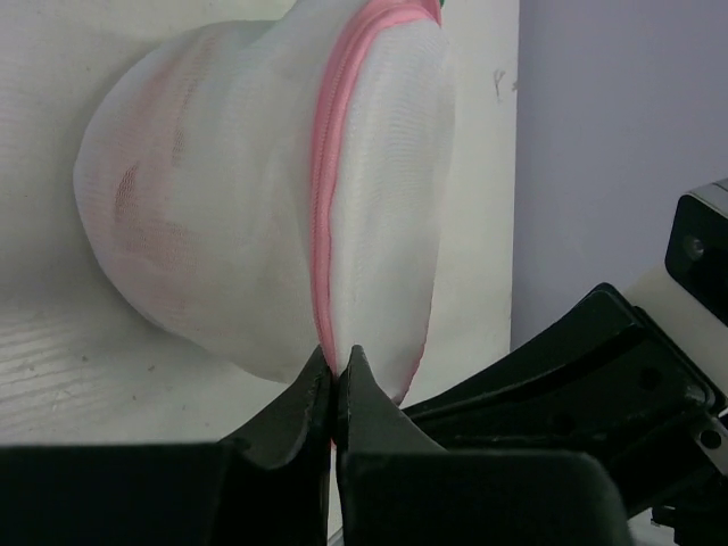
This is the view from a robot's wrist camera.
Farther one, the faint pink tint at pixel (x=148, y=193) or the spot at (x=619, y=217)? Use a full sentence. Out of the faint pink tint at pixel (x=148, y=193) and the spot at (x=619, y=217), the one further from the camera is the spot at (x=619, y=217).
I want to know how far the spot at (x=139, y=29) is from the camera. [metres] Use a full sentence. In camera coordinates, the spot at (x=139, y=29) has a depth of 0.208 m.
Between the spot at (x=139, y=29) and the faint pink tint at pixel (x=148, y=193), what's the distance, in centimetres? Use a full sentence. The 3D distance between the spot at (x=139, y=29) and the faint pink tint at pixel (x=148, y=193) comes to 10.1 cm.
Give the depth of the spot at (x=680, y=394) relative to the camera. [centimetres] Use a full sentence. The camera is separated from the spot at (x=680, y=394) by 14.1 cm.
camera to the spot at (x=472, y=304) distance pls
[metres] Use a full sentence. The camera is separated from the spot at (x=472, y=304) by 0.588 m.
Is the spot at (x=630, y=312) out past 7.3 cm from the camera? yep
